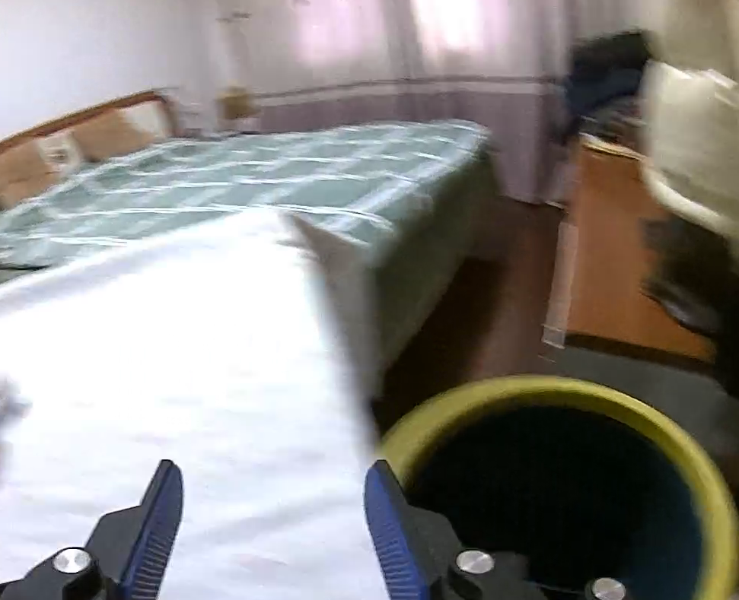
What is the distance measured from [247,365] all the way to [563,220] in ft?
8.530

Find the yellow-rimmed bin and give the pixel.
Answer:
[727,514]

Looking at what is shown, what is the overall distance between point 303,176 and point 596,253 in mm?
992

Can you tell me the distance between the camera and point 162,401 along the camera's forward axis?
271 millimetres

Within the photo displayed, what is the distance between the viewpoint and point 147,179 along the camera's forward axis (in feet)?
6.689

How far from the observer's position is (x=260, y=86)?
3224mm

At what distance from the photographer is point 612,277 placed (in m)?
0.721

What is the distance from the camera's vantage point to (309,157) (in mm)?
1767

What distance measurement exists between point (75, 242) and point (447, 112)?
90.28 inches

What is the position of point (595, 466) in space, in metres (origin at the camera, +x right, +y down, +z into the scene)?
(0.177, 0.117, 0.310)

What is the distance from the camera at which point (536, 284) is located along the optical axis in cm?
194.6

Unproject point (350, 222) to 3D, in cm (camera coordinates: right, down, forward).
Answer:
(-3.9, -17.2, 102.9)

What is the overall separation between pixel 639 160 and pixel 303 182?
120.7 cm

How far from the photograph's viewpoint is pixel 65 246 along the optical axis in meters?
1.263

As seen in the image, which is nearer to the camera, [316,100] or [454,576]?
[454,576]

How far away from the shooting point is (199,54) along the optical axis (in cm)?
311.3

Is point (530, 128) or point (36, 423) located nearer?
point (36, 423)
